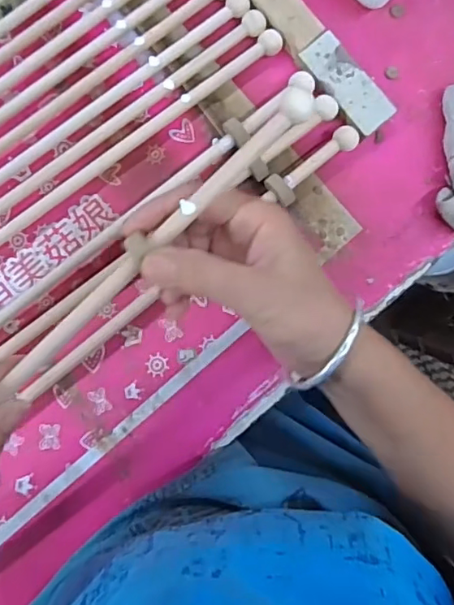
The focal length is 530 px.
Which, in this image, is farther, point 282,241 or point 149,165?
point 149,165

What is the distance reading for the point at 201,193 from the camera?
0.277m

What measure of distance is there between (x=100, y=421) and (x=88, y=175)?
0.185 metres

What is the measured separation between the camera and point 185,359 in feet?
1.343

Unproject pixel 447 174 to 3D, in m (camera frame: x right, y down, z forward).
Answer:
(0.165, -0.098, 0.398)

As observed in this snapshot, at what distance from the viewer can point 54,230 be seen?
1.305ft

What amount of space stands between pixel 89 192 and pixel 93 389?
14.8 centimetres

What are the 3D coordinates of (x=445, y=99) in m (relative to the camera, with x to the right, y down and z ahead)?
(0.166, -0.156, 0.394)

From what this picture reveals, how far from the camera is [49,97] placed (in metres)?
0.387

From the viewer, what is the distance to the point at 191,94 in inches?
15.09

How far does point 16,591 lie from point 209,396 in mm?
196

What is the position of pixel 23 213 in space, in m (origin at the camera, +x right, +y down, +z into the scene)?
(-0.155, -0.068, 0.392)

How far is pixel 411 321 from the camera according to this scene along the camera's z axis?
39.51 inches

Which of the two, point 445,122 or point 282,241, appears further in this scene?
point 445,122

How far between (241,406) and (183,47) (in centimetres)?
27.6

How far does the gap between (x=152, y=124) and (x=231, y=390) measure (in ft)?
0.690

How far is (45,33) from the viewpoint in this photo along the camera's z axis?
38.4 cm

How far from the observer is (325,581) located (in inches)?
9.82

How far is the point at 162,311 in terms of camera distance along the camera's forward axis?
1.331ft

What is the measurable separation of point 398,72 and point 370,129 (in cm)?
5.9

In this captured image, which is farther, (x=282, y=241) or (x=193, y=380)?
(x=193, y=380)
